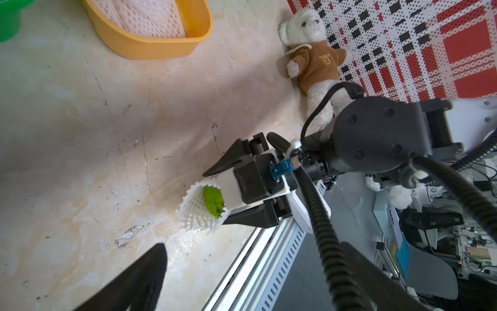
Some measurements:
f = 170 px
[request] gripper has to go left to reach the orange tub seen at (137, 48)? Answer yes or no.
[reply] yes
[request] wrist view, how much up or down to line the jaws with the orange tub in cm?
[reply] Viewed through the wrist-mounted camera, the orange tub is displaced vertically from the gripper's boresight by 10.1 centimetres up.
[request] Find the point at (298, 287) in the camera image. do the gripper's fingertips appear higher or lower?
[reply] In the camera image, the gripper's fingertips appear higher than the point at (298, 287).
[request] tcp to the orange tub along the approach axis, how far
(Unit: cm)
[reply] Only counting the approach direction, the orange tub is forward of the fingertip plane by 20.4 centimetres.
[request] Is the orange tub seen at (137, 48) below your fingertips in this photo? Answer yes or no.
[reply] No.
